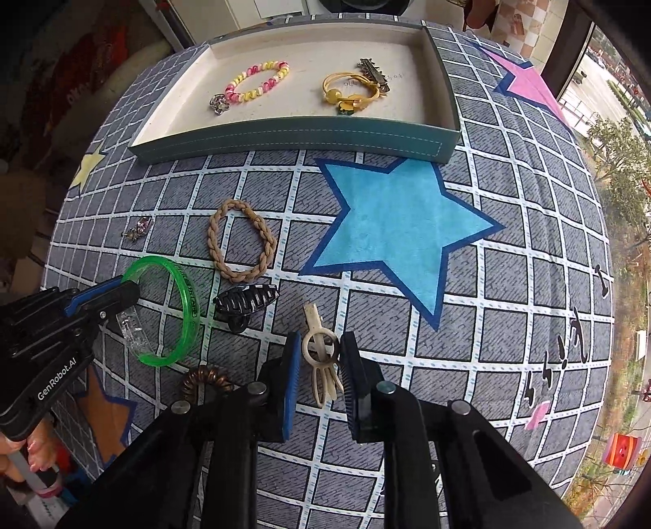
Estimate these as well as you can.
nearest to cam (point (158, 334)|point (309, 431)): point (309, 431)
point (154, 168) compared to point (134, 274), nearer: point (134, 274)
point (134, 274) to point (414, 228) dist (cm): 20
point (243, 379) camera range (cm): 14
